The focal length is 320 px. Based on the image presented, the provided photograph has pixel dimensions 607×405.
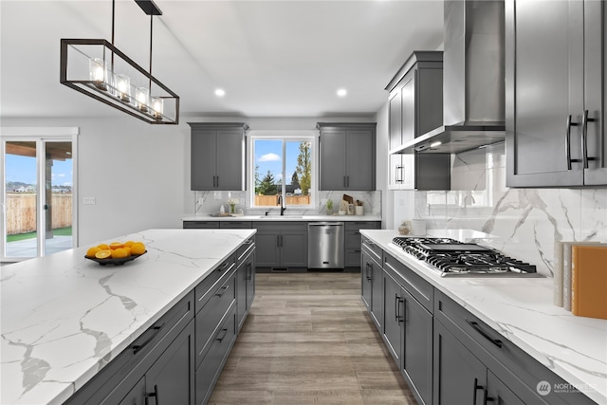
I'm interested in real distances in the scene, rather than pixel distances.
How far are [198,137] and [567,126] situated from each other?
5.47 m

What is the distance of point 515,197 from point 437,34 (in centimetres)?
179

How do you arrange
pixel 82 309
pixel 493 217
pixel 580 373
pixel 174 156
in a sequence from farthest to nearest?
pixel 174 156
pixel 493 217
pixel 82 309
pixel 580 373

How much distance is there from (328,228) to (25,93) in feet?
16.3

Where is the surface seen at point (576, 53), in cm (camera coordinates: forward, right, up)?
(109, 92, 50)

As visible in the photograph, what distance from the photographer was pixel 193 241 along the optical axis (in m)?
2.82

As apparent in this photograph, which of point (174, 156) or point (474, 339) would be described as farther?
point (174, 156)

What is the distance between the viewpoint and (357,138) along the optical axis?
18.9 ft

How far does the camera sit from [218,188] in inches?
228

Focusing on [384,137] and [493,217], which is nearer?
[493,217]

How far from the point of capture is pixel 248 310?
3469 mm

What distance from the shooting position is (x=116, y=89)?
7.22 feet

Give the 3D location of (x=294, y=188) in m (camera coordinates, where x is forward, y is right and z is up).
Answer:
(6.21, -0.17, 0.27)

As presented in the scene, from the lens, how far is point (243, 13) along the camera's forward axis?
2633 millimetres

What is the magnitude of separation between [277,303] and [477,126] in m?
2.99

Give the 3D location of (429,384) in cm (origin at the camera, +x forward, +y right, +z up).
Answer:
(173, 67, -97)

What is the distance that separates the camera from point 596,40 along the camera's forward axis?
101 centimetres

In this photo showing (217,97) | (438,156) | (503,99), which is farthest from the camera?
(217,97)

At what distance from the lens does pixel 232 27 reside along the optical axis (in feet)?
9.33

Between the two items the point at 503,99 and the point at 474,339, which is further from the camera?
the point at 503,99

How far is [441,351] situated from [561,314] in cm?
63

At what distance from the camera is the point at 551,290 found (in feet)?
4.66

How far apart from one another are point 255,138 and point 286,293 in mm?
3119
